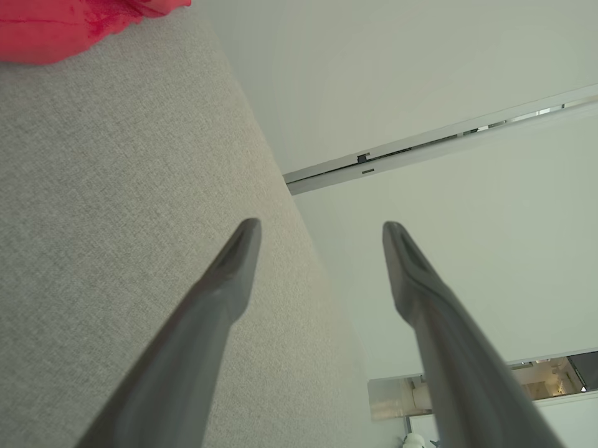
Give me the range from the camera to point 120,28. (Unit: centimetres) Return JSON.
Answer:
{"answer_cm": 21}
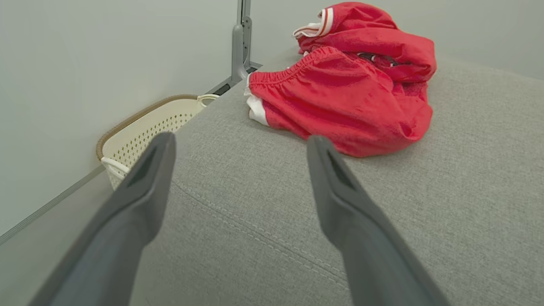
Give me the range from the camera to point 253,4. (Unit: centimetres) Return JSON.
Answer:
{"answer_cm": 106}
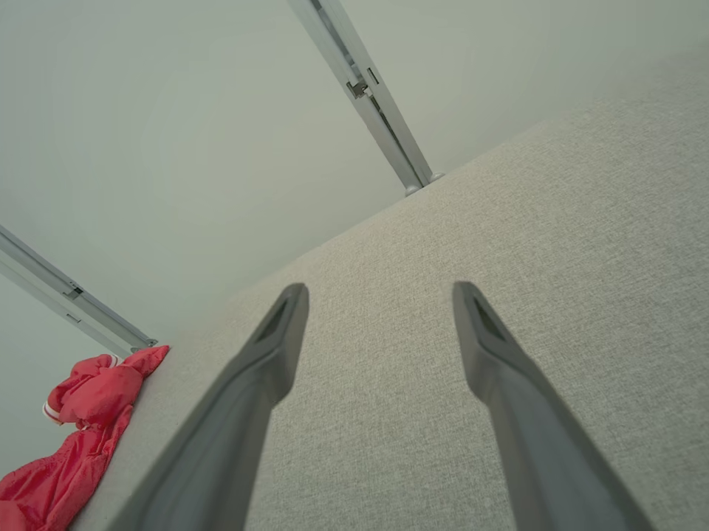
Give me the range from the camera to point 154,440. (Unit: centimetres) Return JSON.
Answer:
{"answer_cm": 41}
